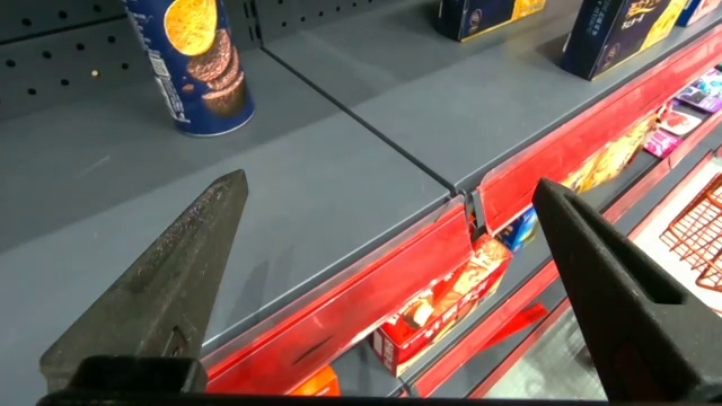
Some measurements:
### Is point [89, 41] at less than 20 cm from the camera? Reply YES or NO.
NO

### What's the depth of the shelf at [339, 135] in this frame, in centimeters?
About 28.8 cm

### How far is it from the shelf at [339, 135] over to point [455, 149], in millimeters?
About 90 mm

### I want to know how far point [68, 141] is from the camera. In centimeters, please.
About 28.4 cm

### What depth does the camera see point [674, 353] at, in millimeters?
About 69 mm

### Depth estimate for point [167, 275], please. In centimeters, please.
About 8.3 cm

